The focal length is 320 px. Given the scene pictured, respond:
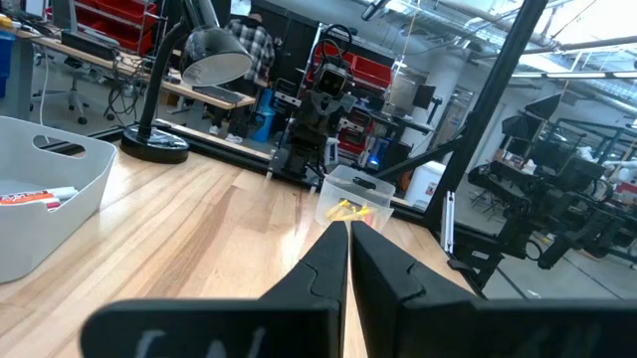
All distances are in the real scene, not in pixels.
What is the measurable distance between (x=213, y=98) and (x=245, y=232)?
1556 mm

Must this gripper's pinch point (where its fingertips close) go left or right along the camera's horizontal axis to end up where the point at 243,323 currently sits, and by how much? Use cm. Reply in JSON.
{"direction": "left", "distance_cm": 1.9}

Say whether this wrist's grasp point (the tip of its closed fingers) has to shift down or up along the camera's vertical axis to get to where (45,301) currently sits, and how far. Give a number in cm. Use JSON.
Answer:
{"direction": "down", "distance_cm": 8.2}

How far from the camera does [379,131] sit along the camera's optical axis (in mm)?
4201

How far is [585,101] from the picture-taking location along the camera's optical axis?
173.38 inches

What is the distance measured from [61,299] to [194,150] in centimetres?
50.2

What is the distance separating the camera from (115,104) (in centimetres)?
318.4

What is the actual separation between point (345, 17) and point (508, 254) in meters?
4.420

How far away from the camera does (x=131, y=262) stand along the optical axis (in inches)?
13.67

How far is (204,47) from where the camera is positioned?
546mm

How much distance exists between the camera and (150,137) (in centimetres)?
64.1

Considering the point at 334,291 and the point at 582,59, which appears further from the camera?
the point at 582,59

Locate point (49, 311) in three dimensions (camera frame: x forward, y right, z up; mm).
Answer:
(262, -223, -107)

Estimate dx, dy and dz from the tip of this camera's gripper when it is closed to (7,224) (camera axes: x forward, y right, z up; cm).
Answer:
(14.0, -25.5, -1.4)

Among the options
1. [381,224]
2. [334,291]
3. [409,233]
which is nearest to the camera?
[334,291]

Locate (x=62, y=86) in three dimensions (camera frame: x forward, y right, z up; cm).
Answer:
(321.1, -260.9, 96.9)

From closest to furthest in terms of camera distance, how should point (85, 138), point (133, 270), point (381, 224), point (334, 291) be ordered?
point (334, 291)
point (133, 270)
point (85, 138)
point (381, 224)

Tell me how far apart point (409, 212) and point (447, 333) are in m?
0.811

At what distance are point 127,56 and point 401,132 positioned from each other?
304.8 cm

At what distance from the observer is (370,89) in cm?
434.6

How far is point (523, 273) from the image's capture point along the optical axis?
3.206 meters

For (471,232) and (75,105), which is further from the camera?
(75,105)

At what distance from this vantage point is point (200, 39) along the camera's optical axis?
1.813ft

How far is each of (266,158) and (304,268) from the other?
30.05 inches

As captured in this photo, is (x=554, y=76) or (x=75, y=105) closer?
(x=75, y=105)

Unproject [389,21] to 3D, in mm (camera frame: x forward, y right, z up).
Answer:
(4607, 985, 2313)

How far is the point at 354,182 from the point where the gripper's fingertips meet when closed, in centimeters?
65.4
